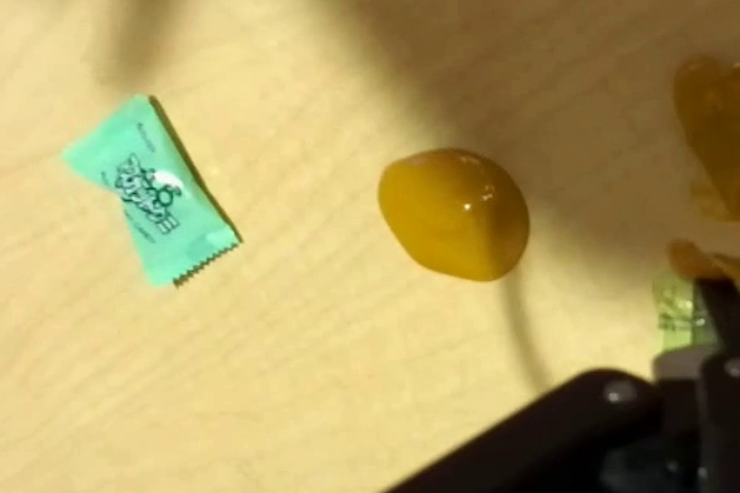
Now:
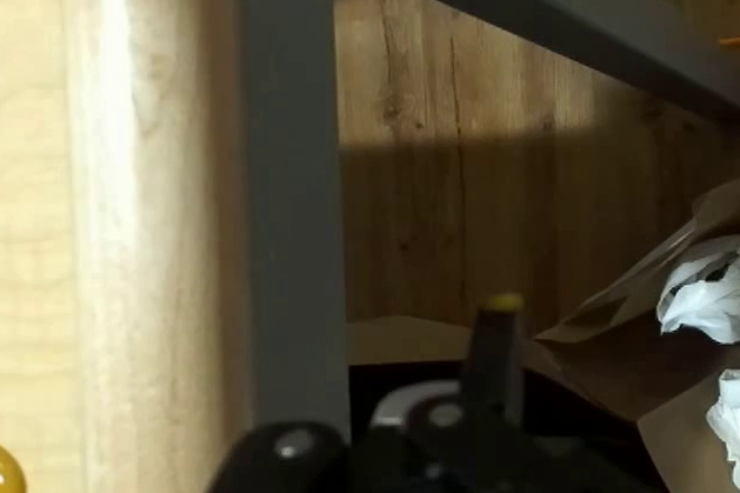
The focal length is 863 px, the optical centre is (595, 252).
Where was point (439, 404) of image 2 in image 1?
on the gripper
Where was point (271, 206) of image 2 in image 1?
out of view
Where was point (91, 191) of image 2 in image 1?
out of view
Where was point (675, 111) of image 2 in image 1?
out of view
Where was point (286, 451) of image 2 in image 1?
on the gripper
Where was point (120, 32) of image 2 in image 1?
out of view
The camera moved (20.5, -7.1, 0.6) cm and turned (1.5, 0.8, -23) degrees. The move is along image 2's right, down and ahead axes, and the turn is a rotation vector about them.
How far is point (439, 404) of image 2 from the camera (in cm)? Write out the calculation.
Same point in image 1: it moves with the camera, so can't triangulate
Depth ≈ 11.6 cm
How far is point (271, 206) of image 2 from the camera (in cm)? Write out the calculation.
Same point in image 1: out of view, so can't triangulate
Depth ≈ 22.4 cm
